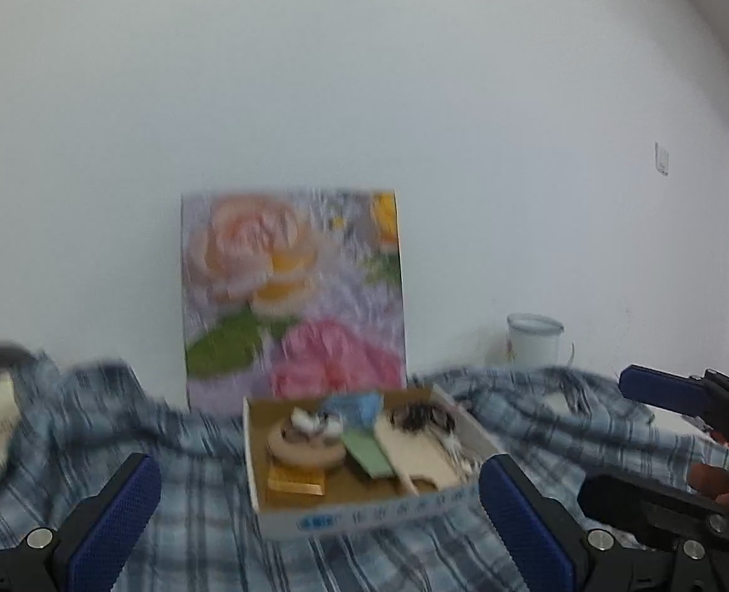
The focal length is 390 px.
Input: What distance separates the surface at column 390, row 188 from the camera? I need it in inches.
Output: Approx. 23.9 inches.
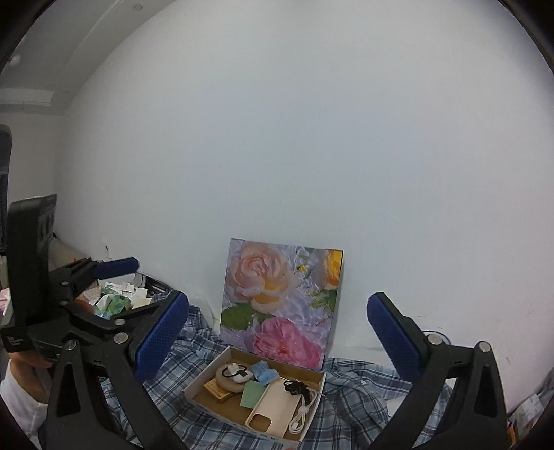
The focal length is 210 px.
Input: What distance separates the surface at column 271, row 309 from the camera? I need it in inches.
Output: Approx. 19.7 inches.
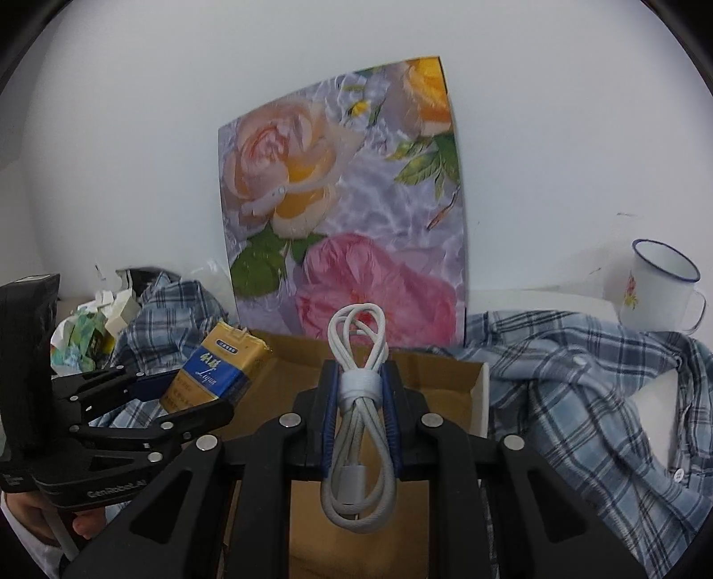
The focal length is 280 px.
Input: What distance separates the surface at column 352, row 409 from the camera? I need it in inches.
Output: Approx. 3.9 inches.
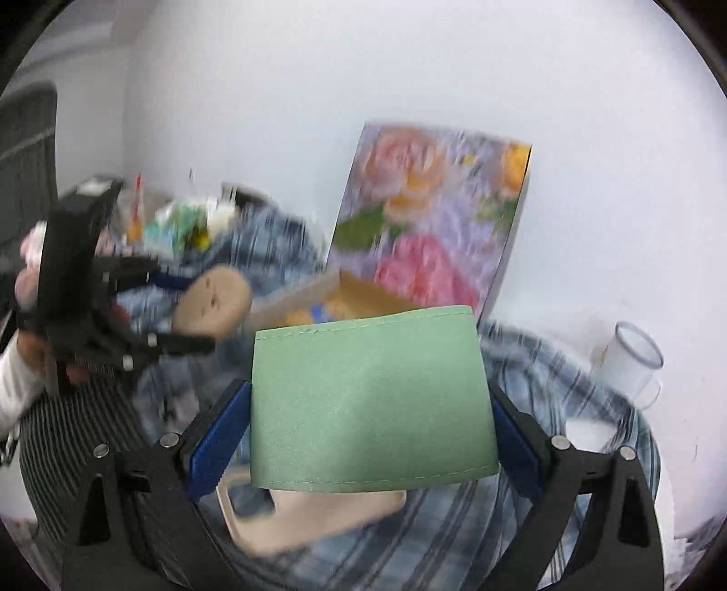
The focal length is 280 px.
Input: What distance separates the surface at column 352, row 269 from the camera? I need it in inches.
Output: Approx. 19.6 inches.
